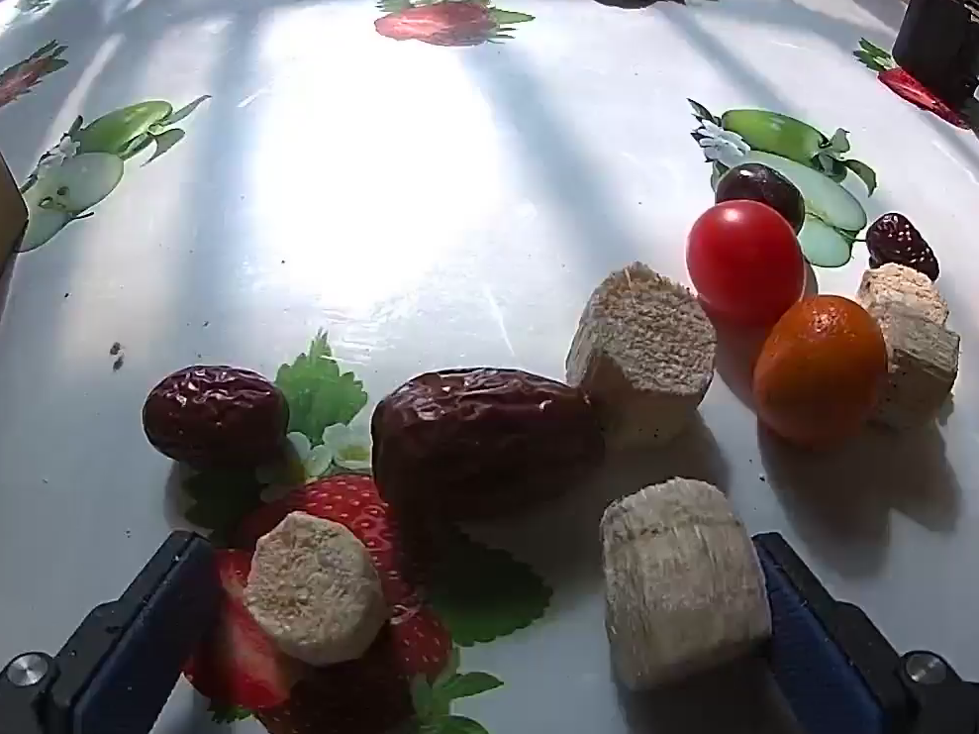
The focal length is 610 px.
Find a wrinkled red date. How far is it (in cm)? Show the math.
Pixel: (460, 444)
Endpoints: (372, 443), (603, 443)
Size in the image = 603 - 372 = 231 px
Actual size ≈ 4.2 cm
Distance = focal length * actual size / size in the image = 610 * 4.2 / 231 = 11.1 cm
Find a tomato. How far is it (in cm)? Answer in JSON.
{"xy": [746, 265], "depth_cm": 12.8}
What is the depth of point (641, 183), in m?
0.176
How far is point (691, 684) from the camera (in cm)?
9.5
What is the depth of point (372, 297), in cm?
14.8
